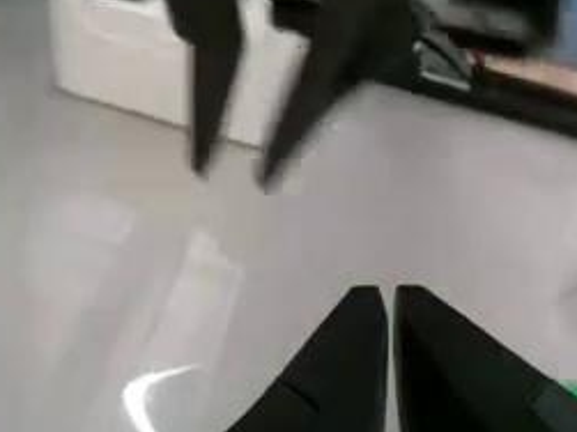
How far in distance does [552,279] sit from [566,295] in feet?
0.054

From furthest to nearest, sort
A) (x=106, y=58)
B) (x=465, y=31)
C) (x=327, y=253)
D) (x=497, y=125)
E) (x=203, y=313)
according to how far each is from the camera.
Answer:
(x=497, y=125)
(x=106, y=58)
(x=327, y=253)
(x=203, y=313)
(x=465, y=31)

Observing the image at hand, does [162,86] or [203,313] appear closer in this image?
[203,313]

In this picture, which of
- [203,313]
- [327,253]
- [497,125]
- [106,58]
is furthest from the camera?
[497,125]

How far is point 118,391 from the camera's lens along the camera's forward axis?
366 mm

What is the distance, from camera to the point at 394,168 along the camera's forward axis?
0.589 meters

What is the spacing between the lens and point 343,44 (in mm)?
236

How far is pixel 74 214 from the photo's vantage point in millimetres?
461

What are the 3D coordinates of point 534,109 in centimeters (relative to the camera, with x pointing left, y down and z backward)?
(-24.0, -10.4, -71.4)

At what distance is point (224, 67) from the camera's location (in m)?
0.243

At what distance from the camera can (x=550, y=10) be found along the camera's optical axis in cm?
24.0

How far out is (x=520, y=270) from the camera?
1.703 ft

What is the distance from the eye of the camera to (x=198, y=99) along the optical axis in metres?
0.241

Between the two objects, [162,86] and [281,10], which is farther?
[162,86]

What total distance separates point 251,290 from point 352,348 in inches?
14.27

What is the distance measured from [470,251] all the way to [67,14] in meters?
0.327

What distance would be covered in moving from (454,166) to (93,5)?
0.305 metres

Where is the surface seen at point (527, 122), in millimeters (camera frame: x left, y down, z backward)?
(-233, -90, -713)

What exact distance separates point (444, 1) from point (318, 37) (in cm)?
5.0

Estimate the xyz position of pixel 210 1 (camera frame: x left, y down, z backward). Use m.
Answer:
(0.025, -0.070, -0.244)

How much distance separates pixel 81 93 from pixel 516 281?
1.126ft

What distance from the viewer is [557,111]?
72.4 cm

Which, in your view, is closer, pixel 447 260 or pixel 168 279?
pixel 168 279
